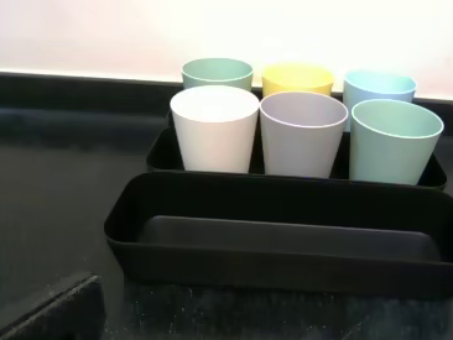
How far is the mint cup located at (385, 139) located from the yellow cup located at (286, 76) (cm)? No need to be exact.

16 cm.

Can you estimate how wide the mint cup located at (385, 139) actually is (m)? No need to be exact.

0.06 m.

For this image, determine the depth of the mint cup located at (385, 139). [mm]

311 mm.

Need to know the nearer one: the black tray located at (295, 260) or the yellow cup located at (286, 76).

The black tray.

